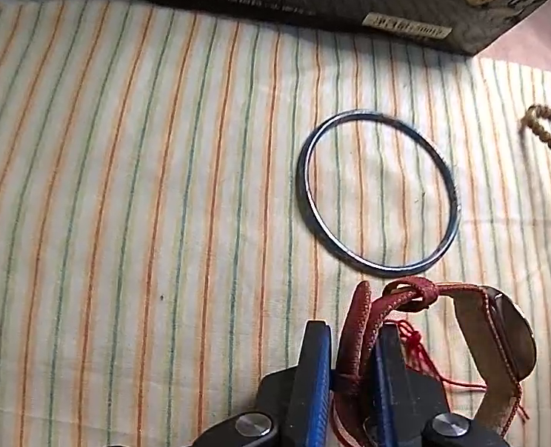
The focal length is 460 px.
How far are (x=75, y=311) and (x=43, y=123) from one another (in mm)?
65

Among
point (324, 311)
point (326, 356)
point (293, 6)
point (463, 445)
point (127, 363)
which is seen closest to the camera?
point (463, 445)

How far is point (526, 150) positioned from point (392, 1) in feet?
0.34

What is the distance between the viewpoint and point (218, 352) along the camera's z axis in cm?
13.8

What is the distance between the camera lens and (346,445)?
137mm

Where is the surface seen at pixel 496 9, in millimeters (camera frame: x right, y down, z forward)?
(100, -102, 178)

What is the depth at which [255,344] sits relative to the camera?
142 mm

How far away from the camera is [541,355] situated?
0.557 ft

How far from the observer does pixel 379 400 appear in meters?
0.09

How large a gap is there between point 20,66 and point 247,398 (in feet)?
0.47

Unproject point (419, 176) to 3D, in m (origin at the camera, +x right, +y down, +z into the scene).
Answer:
(0.060, -0.020, 0.183)

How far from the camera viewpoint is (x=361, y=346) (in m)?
0.11

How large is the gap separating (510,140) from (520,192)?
0.095ft

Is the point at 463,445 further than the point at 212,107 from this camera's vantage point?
No

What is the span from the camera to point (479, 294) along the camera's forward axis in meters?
0.12

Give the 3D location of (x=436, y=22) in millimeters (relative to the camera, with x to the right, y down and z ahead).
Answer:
(72, -94, 188)

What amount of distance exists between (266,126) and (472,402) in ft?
0.43

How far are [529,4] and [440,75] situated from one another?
59mm

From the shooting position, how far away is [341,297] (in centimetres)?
15.6

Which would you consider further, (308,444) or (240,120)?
(240,120)

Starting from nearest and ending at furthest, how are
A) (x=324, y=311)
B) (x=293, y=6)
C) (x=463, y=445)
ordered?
(x=463, y=445)
(x=324, y=311)
(x=293, y=6)

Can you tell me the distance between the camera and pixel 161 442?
0.12 metres

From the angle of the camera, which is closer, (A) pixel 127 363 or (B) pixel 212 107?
(A) pixel 127 363
